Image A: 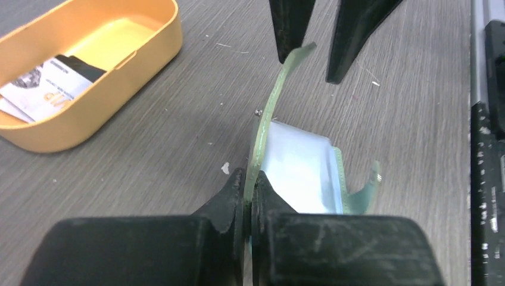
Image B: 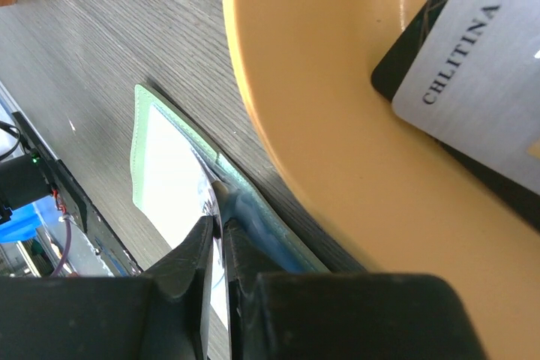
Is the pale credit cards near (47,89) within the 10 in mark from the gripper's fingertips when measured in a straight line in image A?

yes

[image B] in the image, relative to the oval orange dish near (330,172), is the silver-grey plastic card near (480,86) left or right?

right

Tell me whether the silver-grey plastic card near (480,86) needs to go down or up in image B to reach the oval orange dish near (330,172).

down

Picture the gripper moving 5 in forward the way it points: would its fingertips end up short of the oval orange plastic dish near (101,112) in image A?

no

